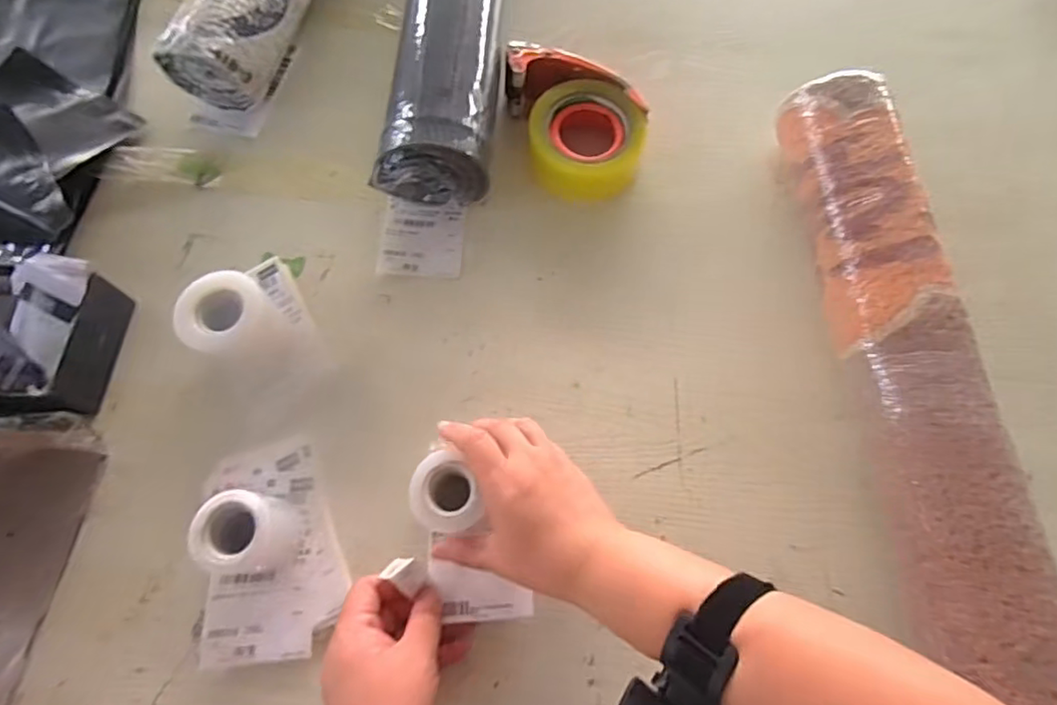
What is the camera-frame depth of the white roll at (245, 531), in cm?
42.3
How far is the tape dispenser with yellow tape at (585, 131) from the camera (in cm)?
58.6
